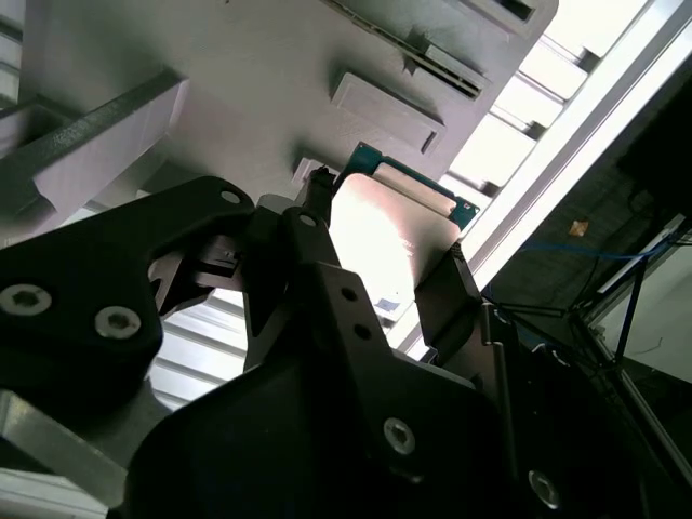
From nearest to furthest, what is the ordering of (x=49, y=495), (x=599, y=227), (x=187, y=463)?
(x=187, y=463) → (x=49, y=495) → (x=599, y=227)

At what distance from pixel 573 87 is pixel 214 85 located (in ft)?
0.600

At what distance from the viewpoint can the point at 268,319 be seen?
111 millimetres

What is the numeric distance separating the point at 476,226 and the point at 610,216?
3.692ft

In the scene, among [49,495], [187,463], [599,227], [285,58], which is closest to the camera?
[187,463]

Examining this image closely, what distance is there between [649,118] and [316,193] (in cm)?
122.7

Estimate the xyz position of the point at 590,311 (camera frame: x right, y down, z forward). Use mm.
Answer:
(707, 161, 1219)

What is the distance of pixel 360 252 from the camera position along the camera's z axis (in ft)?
0.514

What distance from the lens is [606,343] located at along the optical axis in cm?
123.8

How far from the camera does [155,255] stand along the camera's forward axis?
3.39 inches

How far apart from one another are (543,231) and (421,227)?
1.184 meters

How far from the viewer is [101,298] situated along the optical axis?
7.0cm

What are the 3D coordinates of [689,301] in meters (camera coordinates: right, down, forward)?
(0.960, 0.126, 1.179)

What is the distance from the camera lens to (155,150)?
232 mm

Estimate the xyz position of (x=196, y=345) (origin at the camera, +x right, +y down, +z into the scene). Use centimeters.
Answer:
(-10.2, 6.2, 29.4)

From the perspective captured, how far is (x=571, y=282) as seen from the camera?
51.17 inches

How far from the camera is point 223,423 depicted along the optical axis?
6.3 centimetres

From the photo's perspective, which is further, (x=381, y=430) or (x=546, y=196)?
(x=546, y=196)

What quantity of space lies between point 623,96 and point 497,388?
0.663ft

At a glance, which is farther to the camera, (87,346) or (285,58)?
(285,58)

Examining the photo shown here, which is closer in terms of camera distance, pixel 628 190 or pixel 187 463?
pixel 187 463

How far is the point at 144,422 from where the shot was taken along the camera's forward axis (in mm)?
66

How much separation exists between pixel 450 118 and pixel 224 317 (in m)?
0.184
